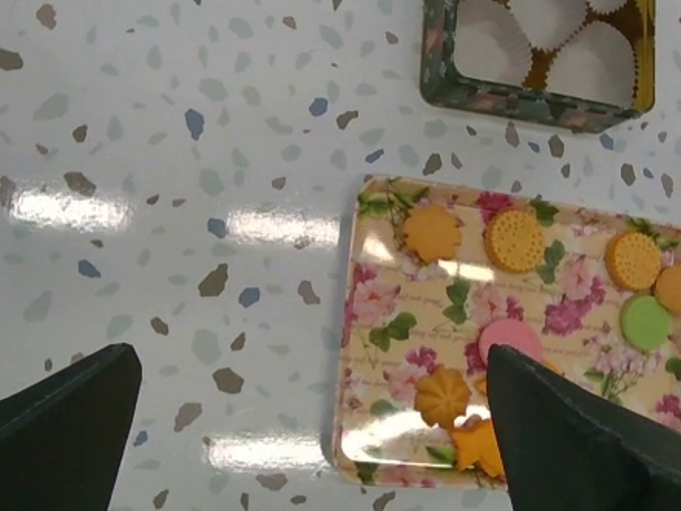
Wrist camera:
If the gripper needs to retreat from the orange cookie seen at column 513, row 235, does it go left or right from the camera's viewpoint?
left
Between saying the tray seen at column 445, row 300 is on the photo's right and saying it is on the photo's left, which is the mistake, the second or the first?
the second
